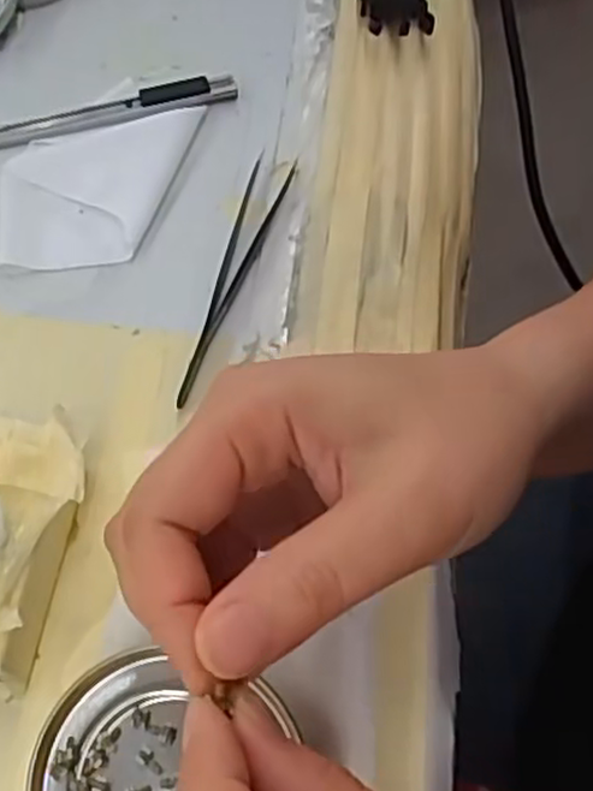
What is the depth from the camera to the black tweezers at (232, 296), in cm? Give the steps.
Edge pixels: (296, 160), (175, 407)
True size across the view ≈ 11.0 cm
Size in the image = √((296 - 175)² + (407 - 160)²) = 275 px
Focal length ≈ 830 px
Depth = focal length × true size / size in the image = 830 × 11.0 / 275 = 33.2 cm
